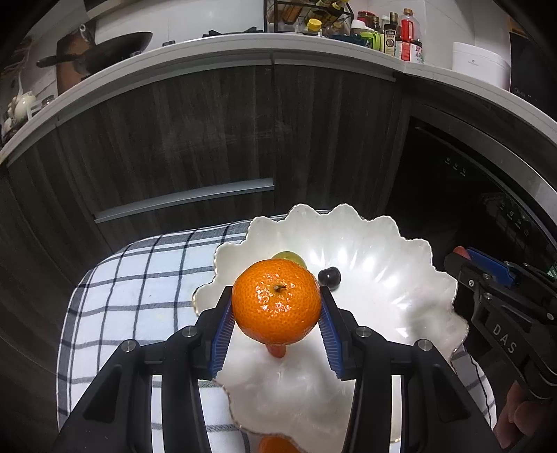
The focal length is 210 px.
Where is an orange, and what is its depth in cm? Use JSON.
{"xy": [276, 301], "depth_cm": 8.9}
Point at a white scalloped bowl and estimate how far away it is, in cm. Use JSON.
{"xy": [393, 307], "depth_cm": 23.3}
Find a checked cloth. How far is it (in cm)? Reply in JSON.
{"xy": [139, 279], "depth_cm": 27.3}
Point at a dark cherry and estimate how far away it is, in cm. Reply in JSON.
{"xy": [329, 277], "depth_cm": 24.9}
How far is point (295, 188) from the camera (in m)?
0.616
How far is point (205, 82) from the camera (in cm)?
36.2
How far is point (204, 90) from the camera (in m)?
0.374
